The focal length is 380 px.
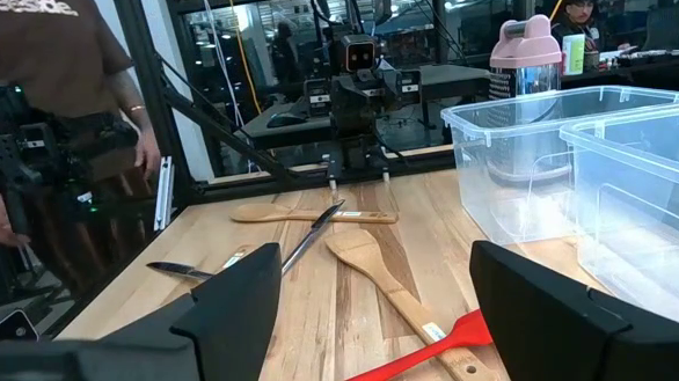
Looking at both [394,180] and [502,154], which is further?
[394,180]

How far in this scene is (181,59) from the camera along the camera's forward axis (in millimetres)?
3435

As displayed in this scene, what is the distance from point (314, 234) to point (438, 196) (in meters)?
0.230

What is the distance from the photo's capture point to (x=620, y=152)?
0.276 metres

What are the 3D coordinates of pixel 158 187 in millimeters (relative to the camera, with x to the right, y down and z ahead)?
(-360, -7, 753)

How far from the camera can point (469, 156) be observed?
0.488 metres

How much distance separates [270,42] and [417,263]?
3372 millimetres

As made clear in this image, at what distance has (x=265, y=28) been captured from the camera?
3.400 m

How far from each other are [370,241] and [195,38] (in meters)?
3.604

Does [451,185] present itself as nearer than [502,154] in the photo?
No

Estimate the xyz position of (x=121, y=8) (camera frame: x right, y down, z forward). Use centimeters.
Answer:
(-36.9, -30.8, 63.9)

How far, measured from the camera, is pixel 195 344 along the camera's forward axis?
58 millimetres

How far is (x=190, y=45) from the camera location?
11.493ft

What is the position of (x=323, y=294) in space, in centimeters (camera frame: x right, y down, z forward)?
(-1.8, 11.9, 43.0)

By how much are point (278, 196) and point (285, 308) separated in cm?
38.4

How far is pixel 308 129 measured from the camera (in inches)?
45.95

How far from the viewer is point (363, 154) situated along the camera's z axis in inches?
30.37

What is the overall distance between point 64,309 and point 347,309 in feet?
1.192

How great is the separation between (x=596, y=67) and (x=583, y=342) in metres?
2.849

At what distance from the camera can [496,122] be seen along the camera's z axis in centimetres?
59.3

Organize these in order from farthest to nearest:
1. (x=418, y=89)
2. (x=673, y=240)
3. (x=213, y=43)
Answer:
(x=213, y=43), (x=418, y=89), (x=673, y=240)

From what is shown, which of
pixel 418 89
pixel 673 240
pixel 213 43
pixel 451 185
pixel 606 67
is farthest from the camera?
pixel 213 43

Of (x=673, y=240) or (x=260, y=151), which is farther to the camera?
(x=260, y=151)
